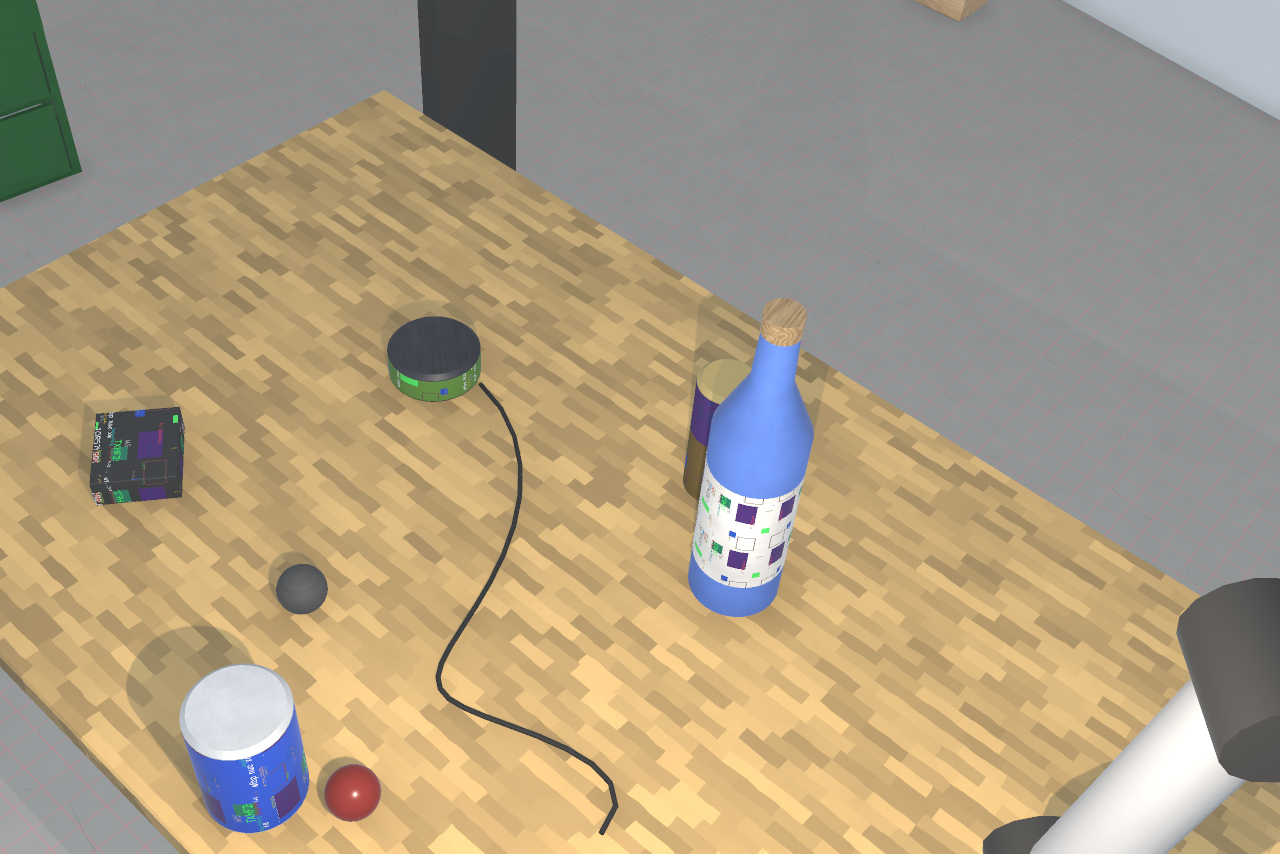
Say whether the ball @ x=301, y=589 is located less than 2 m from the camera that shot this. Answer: Yes
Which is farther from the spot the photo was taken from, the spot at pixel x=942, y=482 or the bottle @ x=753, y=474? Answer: The more distant is the spot at pixel x=942, y=482.
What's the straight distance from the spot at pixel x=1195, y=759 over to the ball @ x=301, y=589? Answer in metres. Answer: ~0.681 m
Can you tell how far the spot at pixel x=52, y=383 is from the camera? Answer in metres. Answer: Around 1.273 m.
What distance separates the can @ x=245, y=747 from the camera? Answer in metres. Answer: About 0.918 m.
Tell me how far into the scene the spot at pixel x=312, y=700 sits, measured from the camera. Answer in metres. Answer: 1.070 m or so.
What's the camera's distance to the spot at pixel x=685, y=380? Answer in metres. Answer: Estimated at 1.330 m.
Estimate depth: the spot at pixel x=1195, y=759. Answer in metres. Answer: Maybe 0.661 m.
